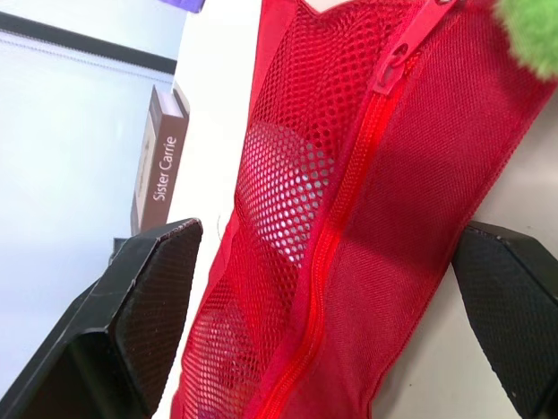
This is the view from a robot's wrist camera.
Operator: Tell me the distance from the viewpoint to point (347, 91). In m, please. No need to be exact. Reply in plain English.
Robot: From the lens, point (347, 91) is about 0.10 m away.
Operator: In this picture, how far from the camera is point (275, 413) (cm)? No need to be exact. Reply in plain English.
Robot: Point (275, 413) sits 11 cm from the camera.
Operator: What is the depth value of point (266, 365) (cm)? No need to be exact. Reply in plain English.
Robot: Point (266, 365) is at a depth of 12 cm.
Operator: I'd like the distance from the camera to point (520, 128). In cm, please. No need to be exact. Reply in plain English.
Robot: The camera sees point (520, 128) at a depth of 8 cm.
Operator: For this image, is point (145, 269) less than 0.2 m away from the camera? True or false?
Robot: true
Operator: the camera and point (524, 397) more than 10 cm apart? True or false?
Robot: false
